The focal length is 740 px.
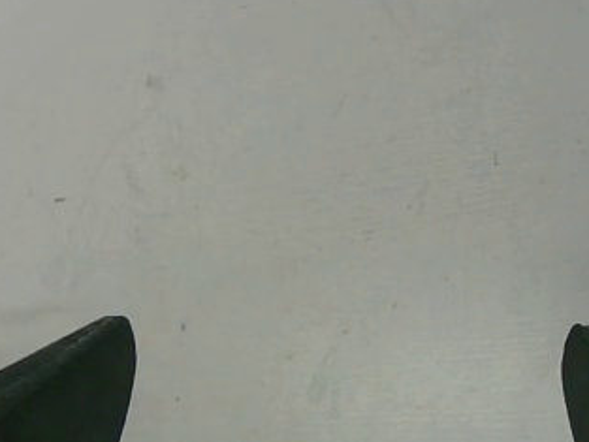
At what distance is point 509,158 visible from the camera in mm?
480

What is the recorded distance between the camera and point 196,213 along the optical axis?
588 mm

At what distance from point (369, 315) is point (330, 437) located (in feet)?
0.274

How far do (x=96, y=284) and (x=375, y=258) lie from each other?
24.1 centimetres

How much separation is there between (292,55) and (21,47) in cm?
31.4

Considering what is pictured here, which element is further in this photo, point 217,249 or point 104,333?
point 217,249

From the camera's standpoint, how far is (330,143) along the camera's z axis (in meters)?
0.550

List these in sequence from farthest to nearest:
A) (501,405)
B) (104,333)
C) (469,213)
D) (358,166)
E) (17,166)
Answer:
(17,166) → (358,166) → (469,213) → (501,405) → (104,333)

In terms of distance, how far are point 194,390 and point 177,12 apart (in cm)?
33.5

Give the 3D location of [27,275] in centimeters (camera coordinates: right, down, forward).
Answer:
(-22.6, 4.7, 65.2)

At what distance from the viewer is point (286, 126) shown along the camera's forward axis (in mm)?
574

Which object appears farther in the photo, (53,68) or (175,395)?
(53,68)

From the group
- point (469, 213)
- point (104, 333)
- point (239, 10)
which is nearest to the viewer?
point (104, 333)

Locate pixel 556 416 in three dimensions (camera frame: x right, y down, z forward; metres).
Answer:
(0.152, 0.114, 0.416)

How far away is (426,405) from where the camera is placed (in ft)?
1.492

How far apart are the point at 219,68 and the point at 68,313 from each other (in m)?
0.235

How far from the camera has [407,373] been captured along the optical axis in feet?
1.532

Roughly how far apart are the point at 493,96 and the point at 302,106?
0.490 ft

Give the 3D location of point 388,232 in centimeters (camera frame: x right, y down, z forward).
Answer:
(6.5, 0.8, 50.5)

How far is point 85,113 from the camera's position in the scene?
68.4 centimetres

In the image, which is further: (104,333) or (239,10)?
(239,10)

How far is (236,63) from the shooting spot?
620 millimetres

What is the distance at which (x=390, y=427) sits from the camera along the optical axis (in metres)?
0.461
